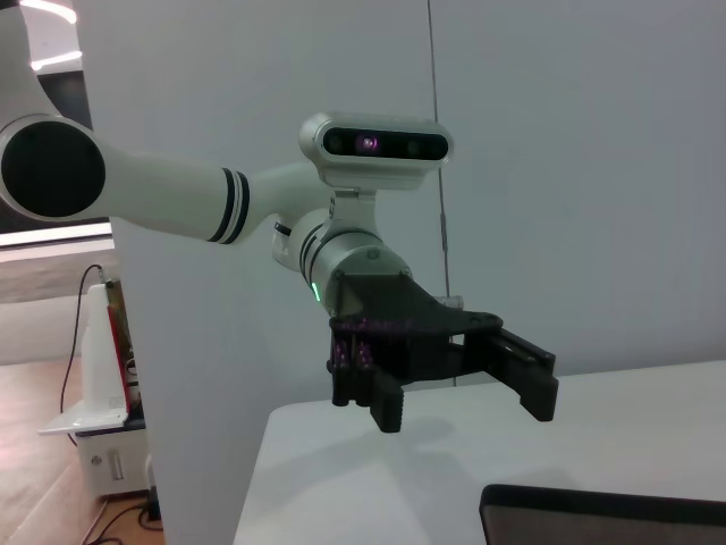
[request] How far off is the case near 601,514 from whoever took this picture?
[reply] Around 55.7 centimeters.
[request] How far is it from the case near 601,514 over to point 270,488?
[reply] Roughly 28.8 centimeters in a straight line.
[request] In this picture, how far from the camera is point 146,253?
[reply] The camera is 82.9 centimeters from point 146,253.
